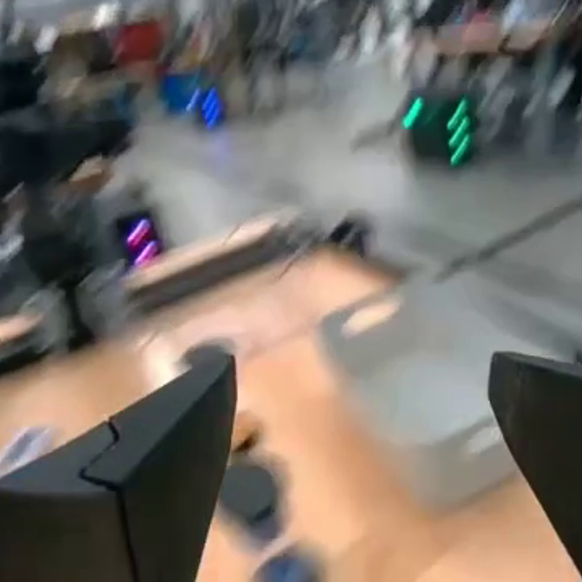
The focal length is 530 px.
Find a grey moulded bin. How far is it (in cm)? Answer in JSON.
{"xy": [413, 358], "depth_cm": 54.9}
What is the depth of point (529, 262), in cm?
235.5
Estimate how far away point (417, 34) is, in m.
3.460
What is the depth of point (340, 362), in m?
0.525
